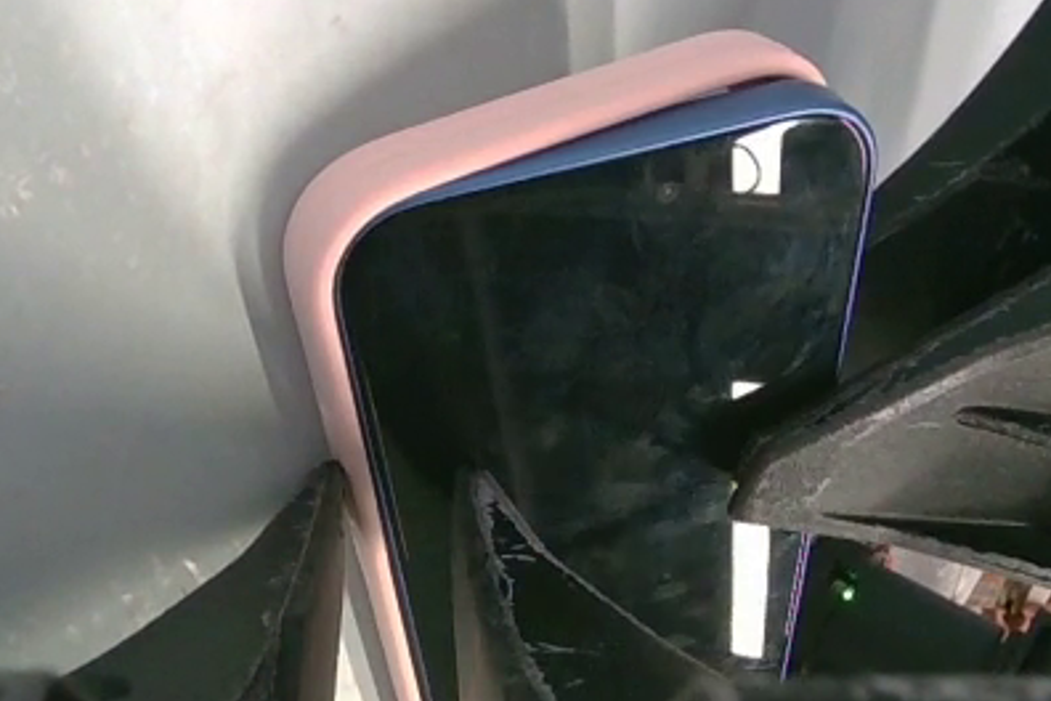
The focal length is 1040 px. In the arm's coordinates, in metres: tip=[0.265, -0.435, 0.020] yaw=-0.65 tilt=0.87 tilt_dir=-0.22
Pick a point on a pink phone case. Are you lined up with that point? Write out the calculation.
Pink phone case: pixel (431, 155)
Spot straight below the gripper: (394, 492)
Offset right in the picture ≈ 0.003 m
Offset up in the picture ≈ 0.051 m
Picture right, in the arm's axes = (cos(yaw), sin(yaw)) = (cos(-0.65), sin(-0.65)) = (0.796, -0.605)
Picture up, in the arm's axes = (-sin(yaw), cos(yaw)) = (0.605, 0.796)
Move = offset right * picture right + offset up * picture up = 0.003 * (0.796, -0.605) + 0.051 * (0.605, 0.796) = (0.033, 0.039) m
Goal = tip + move = (0.265, -0.435) + (0.033, 0.039) = (0.298, -0.396) m
Length of the move = sqrt(0.033^2 + 0.039^2) = 0.051 m
Lined up (within 0.02 m)? 0.051 >= 0.02, so no
